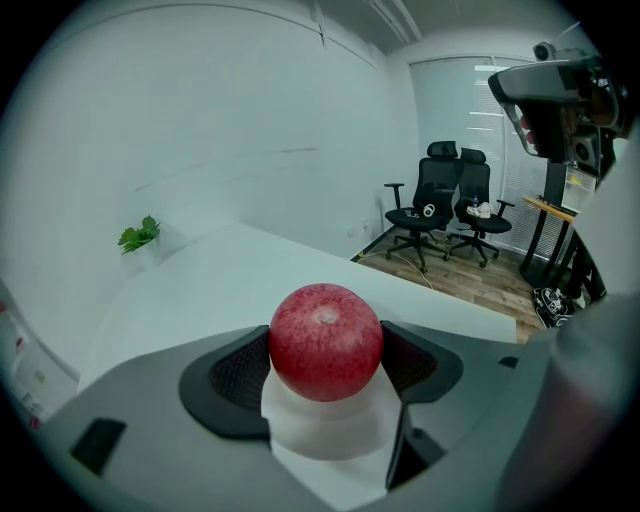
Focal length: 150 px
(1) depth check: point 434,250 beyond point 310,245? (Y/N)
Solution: Y.
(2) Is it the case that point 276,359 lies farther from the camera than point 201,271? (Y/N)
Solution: N.
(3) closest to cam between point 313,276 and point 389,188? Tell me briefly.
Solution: Checking point 313,276 against point 389,188, the one with less depth is point 313,276.
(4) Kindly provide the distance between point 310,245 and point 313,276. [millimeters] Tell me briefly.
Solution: The estimated distance from point 313,276 to point 310,245 is 795 mm.
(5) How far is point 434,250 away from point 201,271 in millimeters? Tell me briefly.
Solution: Point 434,250 and point 201,271 sit about 1783 mm from each other.
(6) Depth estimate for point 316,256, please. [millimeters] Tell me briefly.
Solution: Point 316,256 lies at roughly 317 mm from the camera.
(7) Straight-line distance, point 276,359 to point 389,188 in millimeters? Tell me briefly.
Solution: Point 389,188 lies at a distance from point 276,359 of about 1986 mm.
